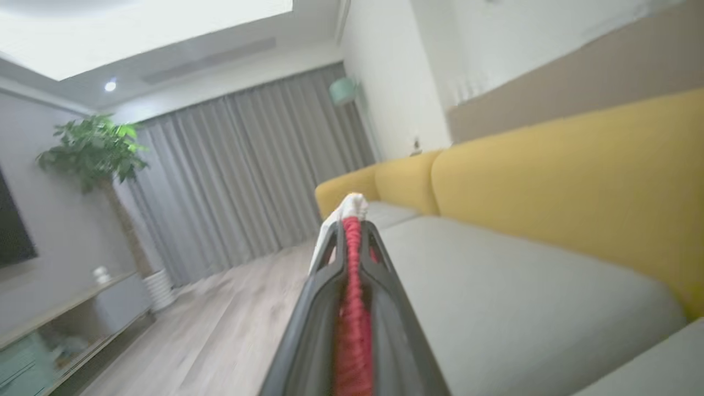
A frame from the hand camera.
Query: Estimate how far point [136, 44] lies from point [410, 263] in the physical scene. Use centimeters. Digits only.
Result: 304.8
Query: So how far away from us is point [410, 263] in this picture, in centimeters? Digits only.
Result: 95.8
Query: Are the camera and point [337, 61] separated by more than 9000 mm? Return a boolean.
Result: False
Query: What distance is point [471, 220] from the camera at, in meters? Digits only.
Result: 1.268
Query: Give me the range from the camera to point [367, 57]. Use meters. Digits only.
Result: 2.673
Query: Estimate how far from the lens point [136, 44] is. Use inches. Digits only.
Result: 91.2
